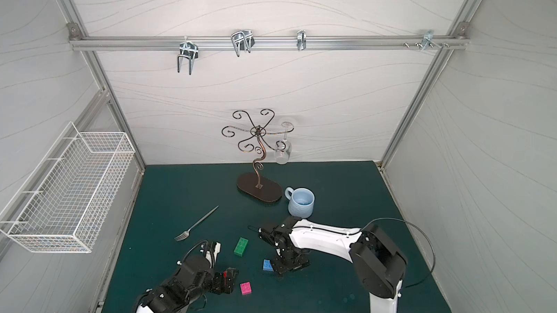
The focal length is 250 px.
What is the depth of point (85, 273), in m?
0.840
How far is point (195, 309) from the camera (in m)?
0.676
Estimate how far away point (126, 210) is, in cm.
112.6
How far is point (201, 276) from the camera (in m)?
0.624
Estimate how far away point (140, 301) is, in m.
0.564
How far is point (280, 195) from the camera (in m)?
1.102
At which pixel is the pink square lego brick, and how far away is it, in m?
(245, 287), 0.849 m
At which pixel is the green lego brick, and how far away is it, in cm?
(240, 249), 94.3 cm
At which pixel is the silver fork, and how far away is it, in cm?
(183, 236), 97.5 cm
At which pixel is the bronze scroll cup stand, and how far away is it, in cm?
(255, 187), 113.1 cm
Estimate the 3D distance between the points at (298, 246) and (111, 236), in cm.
78.8
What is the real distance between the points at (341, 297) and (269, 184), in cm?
53.5
